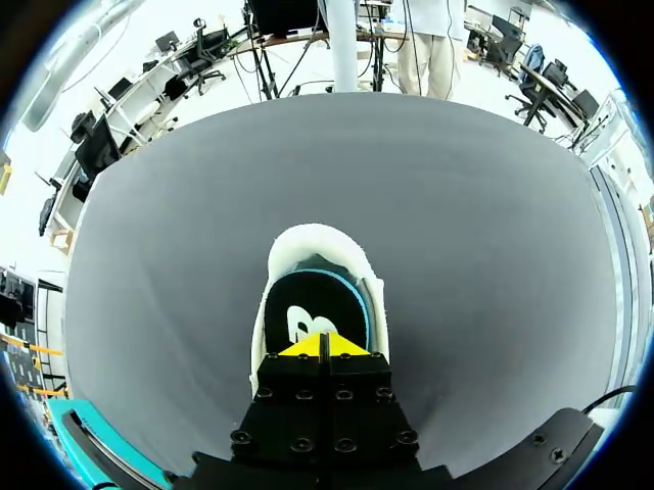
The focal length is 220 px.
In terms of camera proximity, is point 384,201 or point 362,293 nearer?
point 362,293

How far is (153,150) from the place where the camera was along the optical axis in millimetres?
341

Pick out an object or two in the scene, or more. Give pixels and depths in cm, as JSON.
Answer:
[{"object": "shoe", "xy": [308, 240], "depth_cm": 9.7}, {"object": "dark insole", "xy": [308, 307], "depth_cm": 10.8}]

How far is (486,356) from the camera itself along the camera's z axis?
15.9cm

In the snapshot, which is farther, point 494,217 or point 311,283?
point 494,217

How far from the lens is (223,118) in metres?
0.327

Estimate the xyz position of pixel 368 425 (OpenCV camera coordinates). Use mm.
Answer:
(13, 54, 49)

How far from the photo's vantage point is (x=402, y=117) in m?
0.276

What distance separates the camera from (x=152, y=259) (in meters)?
0.239

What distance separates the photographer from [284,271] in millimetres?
108

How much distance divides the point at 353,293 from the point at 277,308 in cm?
4.2

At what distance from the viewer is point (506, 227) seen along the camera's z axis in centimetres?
20.2

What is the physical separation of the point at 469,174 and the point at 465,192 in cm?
3.7

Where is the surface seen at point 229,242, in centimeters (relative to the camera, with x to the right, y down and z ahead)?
(-11.0, -0.9, 23.2)

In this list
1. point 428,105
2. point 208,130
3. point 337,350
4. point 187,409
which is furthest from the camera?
point 208,130

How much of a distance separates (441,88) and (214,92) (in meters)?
2.468

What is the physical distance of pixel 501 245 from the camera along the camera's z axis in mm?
196

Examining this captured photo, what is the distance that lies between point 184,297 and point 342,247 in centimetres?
22.0
